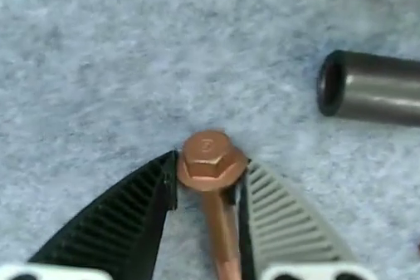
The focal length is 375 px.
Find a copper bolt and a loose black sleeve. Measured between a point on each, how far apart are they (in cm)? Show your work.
Copper bolt: at (214, 198), depth: about 11.8 cm
Loose black sleeve: at (389, 91), depth: about 10.9 cm
Difference in the image plane: about 6.0 cm
Depth difference = 11.8 - 10.9 = 0.9 cm
Straight-line distance = sqrt(difference in the image plane^2 + depth difference^2) = sqrt(6.0^2 + 0.9^2) = 6.1 cm
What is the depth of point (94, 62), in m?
0.12
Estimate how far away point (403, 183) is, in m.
0.14
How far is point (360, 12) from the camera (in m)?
0.12
